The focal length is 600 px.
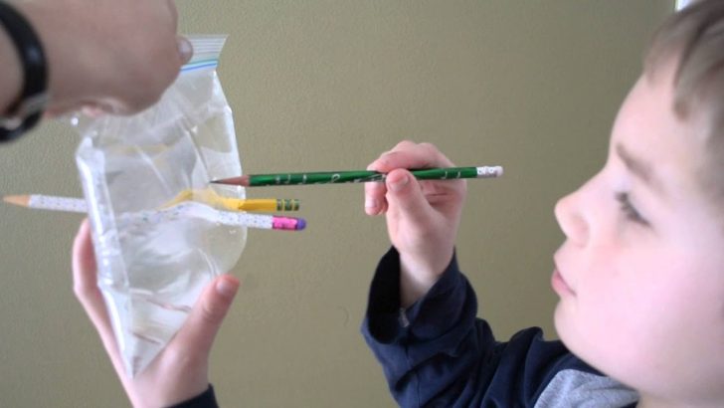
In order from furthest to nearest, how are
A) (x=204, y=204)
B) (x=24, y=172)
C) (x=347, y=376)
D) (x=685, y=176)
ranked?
(x=347, y=376), (x=24, y=172), (x=204, y=204), (x=685, y=176)

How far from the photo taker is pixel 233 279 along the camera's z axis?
35cm

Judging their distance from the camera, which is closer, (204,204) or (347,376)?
(204,204)

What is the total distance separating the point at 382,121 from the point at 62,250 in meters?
0.45

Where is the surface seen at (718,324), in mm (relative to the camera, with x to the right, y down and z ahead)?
(217, 73, 363)

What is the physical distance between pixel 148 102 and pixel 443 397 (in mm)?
387

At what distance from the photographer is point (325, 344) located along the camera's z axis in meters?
0.88

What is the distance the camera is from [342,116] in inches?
32.1

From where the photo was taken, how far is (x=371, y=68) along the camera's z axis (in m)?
0.82

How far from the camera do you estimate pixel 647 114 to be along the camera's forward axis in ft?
1.20

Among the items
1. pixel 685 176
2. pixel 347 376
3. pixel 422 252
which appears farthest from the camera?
pixel 347 376

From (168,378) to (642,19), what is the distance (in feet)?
2.87

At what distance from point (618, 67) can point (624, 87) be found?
34 mm

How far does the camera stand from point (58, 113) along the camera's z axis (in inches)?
11.7

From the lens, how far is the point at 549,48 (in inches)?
35.3

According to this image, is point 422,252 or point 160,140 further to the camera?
point 422,252

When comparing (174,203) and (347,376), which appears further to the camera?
(347,376)

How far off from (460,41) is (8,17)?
2.24 ft

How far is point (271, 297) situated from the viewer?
83 centimetres

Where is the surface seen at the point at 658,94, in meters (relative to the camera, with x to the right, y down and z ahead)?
(0.18, -0.07, 0.37)

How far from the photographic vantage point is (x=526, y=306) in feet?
3.26

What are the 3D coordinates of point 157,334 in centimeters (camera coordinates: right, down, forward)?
(-13, 8, 37)

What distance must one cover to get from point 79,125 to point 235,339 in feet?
1.79
